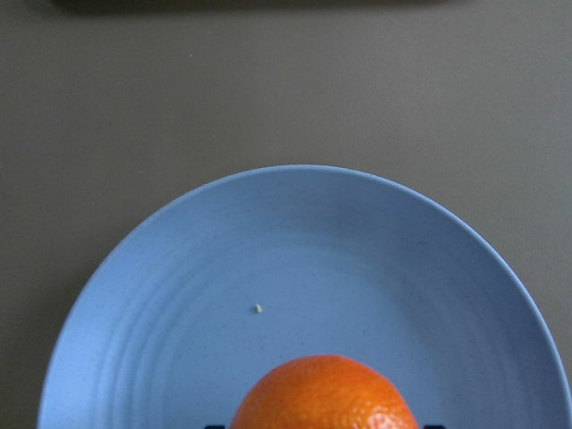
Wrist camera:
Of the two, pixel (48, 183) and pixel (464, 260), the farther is pixel (48, 183).
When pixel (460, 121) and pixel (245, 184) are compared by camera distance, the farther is pixel (460, 121).
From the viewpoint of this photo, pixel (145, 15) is twenty-six centimetres away.
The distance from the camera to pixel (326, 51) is twenty-five centimetres.
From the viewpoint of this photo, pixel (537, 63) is twenty-four centimetres away.
